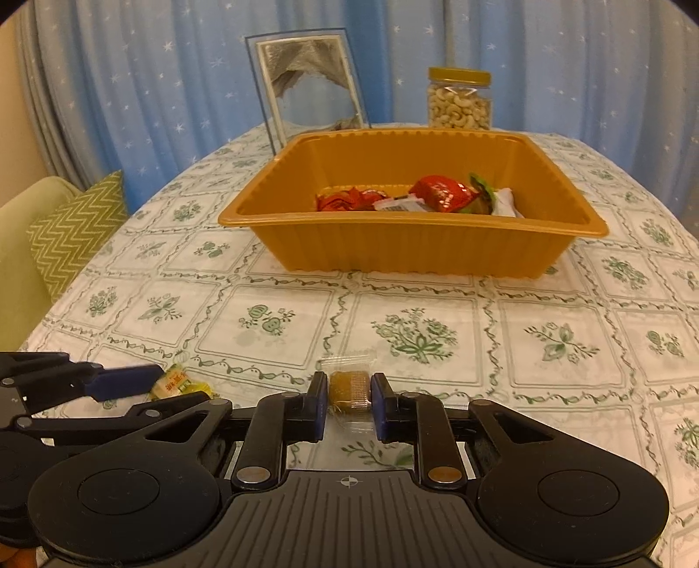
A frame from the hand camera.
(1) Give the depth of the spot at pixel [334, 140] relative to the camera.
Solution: 0.345m
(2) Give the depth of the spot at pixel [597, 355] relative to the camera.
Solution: 0.165m
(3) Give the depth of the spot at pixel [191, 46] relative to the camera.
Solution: 0.602m
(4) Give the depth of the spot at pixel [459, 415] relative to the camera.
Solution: 0.084m
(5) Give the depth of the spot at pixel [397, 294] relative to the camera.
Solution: 0.230m
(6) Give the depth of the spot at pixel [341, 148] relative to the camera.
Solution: 0.349m
